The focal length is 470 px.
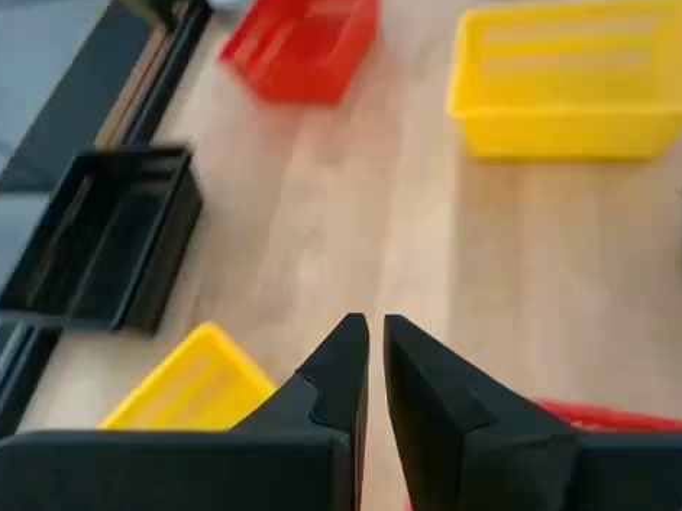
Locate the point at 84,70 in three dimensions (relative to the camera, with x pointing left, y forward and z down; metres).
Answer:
(1.237, 2.227, -0.894)

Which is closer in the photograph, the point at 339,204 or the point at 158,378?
the point at 158,378

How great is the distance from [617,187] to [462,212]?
0.104 metres

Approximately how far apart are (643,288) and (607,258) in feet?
0.089

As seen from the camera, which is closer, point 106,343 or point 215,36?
point 106,343

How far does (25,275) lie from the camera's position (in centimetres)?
34.0

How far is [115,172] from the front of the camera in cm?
39.6

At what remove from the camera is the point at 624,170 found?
32.8 centimetres

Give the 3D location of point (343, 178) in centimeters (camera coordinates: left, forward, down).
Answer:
(-0.2, 38.4, -6.2)

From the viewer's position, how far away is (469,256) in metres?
0.322

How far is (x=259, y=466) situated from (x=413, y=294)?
0.288 meters

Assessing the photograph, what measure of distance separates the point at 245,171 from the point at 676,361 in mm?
339

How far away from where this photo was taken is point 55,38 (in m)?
2.478

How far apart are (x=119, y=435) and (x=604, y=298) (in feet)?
1.008

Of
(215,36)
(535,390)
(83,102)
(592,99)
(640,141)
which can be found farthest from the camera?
(83,102)

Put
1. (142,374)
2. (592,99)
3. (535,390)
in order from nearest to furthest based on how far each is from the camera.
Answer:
(535,390) < (142,374) < (592,99)

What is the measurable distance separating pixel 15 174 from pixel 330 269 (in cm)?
212.0

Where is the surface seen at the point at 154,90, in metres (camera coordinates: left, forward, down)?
(0.195, 0.484, -0.172)

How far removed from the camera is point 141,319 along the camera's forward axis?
0.322 meters

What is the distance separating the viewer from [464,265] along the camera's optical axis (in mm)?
320

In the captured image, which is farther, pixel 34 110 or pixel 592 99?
pixel 34 110

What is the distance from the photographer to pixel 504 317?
0.968 feet

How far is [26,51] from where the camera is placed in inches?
97.44
